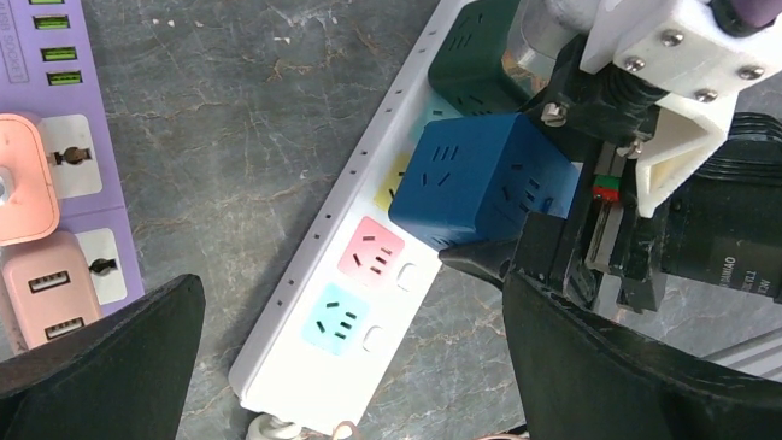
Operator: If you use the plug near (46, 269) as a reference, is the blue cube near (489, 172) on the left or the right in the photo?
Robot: right
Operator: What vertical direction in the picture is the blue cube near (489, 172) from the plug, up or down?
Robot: up
